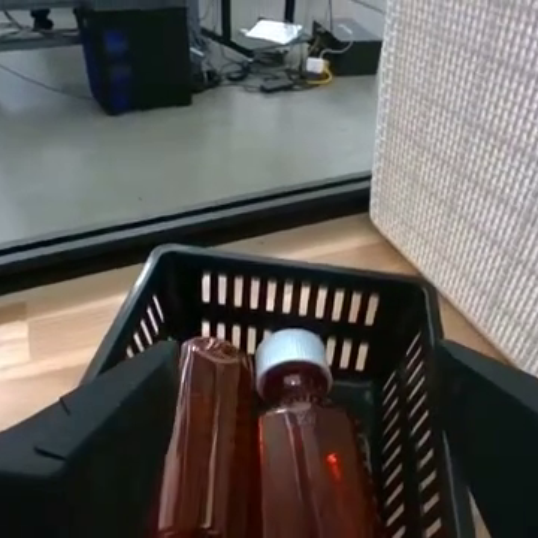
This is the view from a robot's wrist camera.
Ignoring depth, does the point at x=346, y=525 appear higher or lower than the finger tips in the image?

Lower.

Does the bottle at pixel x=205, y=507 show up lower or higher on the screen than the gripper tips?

Lower.

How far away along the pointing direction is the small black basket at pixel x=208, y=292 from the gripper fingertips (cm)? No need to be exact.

About 10 centimeters.

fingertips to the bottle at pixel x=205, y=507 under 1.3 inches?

No.

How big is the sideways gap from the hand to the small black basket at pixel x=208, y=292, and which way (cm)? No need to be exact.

3 centimeters left.

